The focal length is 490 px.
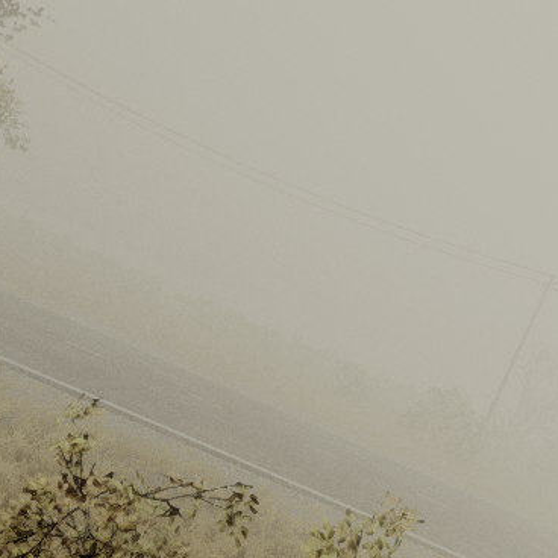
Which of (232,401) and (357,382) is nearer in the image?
(232,401)

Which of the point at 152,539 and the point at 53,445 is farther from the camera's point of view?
the point at 152,539

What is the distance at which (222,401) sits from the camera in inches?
800

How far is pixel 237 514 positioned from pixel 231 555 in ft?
25.4

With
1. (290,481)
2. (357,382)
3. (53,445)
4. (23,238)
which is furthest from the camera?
(23,238)

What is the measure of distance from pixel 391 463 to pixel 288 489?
7.73m

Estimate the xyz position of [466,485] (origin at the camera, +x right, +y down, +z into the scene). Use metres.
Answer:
(9.45, 10.49, 22.17)

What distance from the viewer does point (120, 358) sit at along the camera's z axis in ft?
68.5

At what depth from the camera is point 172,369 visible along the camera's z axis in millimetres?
22283

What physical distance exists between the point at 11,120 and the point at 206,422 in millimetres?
10714

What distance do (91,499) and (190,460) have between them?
1124cm

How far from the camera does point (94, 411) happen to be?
4.54 meters

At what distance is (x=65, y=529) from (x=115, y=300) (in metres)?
23.1

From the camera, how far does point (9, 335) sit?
62.0ft

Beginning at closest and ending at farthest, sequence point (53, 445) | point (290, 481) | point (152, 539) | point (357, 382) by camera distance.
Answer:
point (53, 445) → point (152, 539) → point (290, 481) → point (357, 382)

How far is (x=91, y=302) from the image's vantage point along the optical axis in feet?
89.9

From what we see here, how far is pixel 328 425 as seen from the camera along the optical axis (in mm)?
23459

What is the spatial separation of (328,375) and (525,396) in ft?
45.7

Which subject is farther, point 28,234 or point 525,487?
point 28,234

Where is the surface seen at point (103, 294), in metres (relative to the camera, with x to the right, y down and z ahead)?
(-10.38, 1.31, 31.97)
